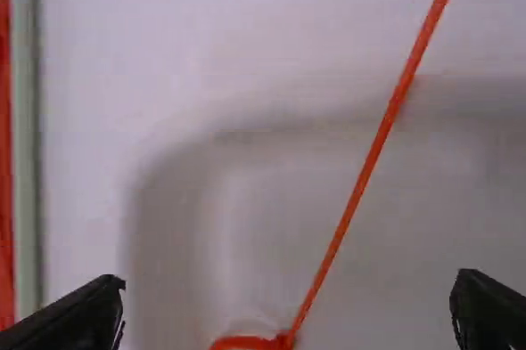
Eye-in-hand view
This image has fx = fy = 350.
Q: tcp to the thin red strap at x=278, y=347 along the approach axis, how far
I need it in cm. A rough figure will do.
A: 4 centimeters.
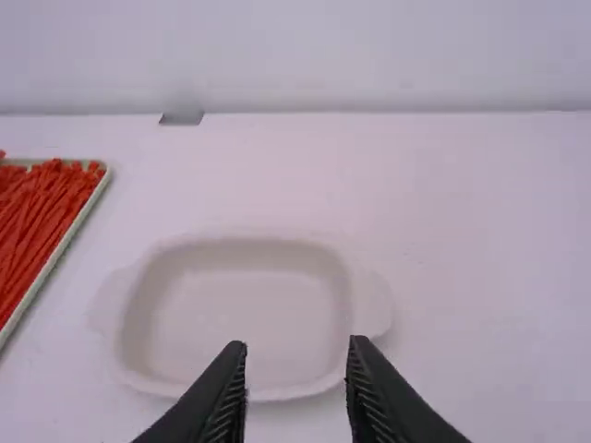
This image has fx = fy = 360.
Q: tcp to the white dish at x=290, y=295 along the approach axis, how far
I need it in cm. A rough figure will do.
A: 20 centimeters.
